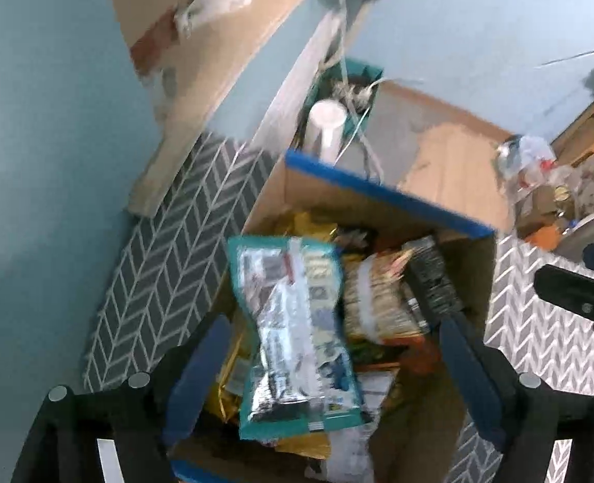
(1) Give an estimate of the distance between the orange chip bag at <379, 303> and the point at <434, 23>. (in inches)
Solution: It's about 48.8 inches.
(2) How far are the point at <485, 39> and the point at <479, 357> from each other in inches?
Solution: Around 54.1 inches.
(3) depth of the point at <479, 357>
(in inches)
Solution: 3.2 inches from the camera.
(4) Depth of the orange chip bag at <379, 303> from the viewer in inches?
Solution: That's 10.9 inches.
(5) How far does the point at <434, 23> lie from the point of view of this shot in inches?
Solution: Somewhere near 37.8 inches.
